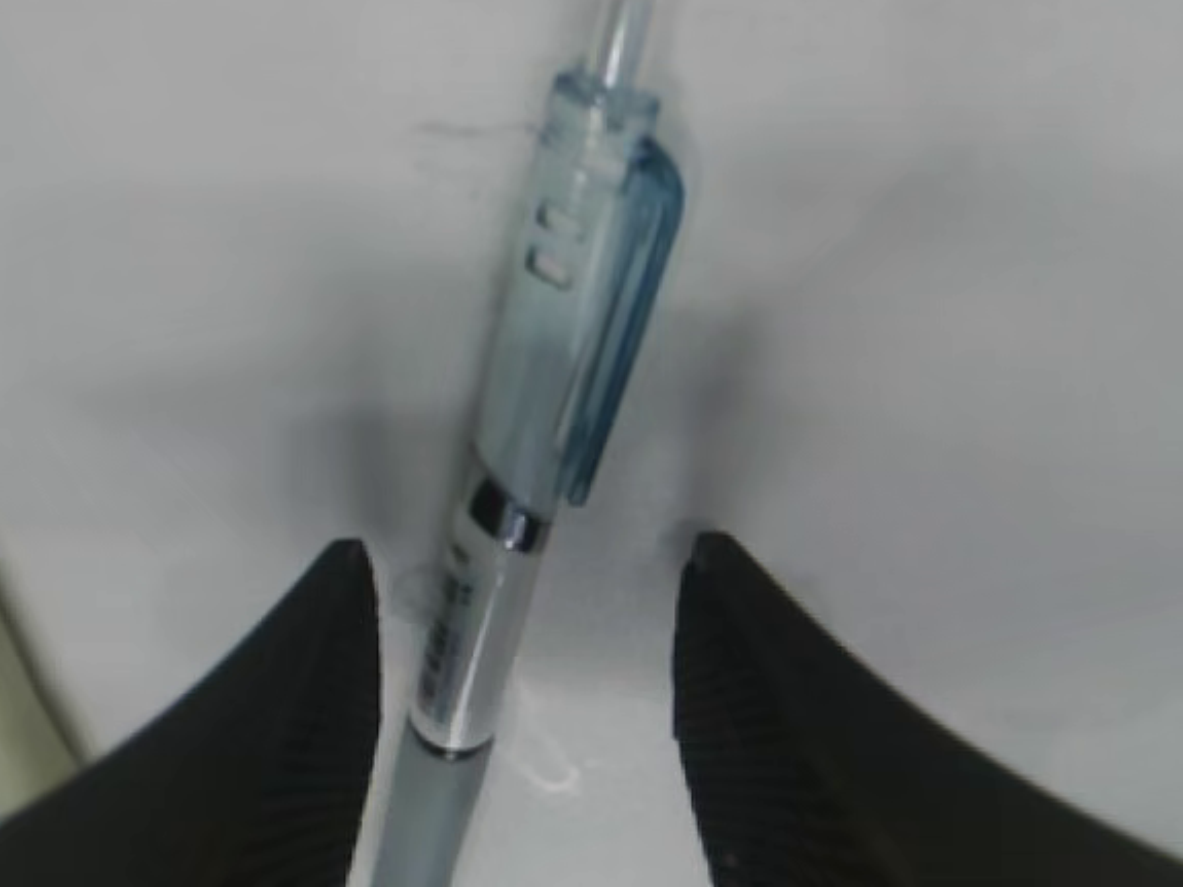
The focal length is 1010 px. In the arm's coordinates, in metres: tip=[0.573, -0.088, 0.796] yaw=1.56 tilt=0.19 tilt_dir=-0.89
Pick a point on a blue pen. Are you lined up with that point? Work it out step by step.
Blue pen: at (546, 396)
Going straight down, the gripper lands at: (519, 566)
Gap right in the picture: about 0.003 m
Gap up in the picture: about 0.025 m
Picture right, in the arm's axes = (cos(yaw), sin(yaw)) = (cos(1.56), sin(1.56)) = (0.011, 1.000)
Picture up, in the arm's axes = (-sin(yaw), cos(yaw)) = (-1.000, 0.011)
Move = gap right * picture right + gap up * picture up = 0.003 * (0.011, 1.000) + 0.025 * (-1.000, 0.011) = (-0.025, 0.003) m
New position = tip + move = (0.573, -0.088) + (-0.025, 0.003) = (0.548, -0.085) m
Length of the move = sqrt((-0.025)^2 + 0.003^2) = 0.025 m
Lined up (within 0.02 m)? 0.025 >= 0.02, so no
